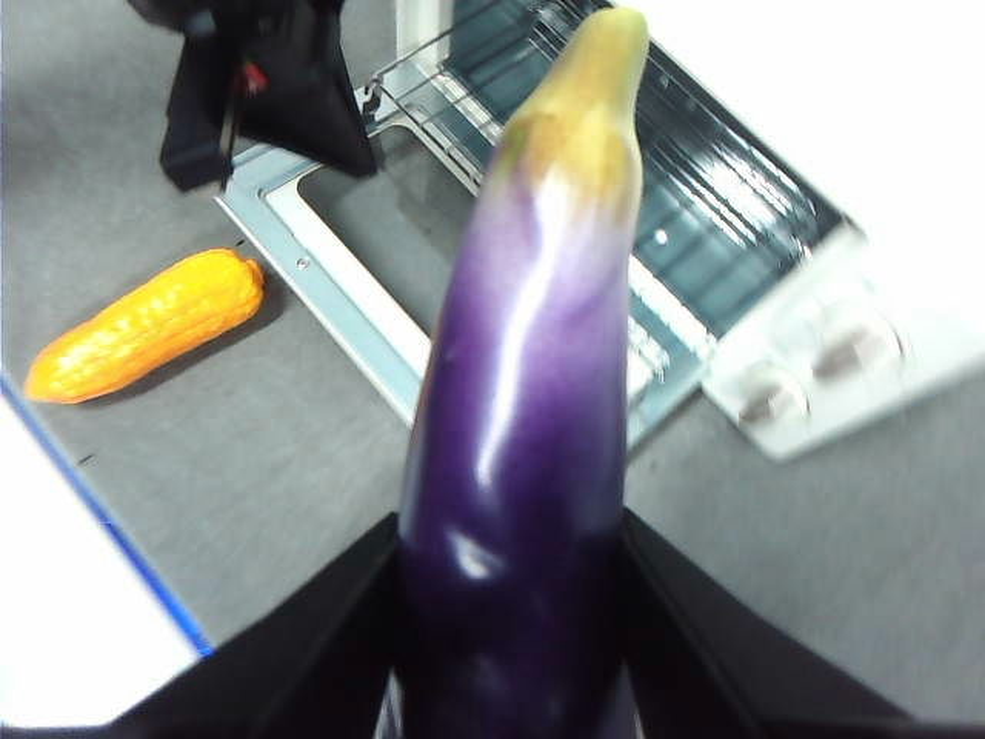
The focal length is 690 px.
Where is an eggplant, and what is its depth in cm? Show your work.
Position in the image: (531, 401)
Endpoints: (429, 370), (624, 379)
Size in the image = sqrt((624 - 429)**2 + (379 - 370)**2) = 195 px
Actual size ~ 2.7 cm
Distance = focal length * actual size / size in the image = 690 * 2.7 / 195 = 9.6 cm
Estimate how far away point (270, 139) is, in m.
0.31
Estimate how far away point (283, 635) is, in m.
0.08
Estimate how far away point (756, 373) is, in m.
0.38
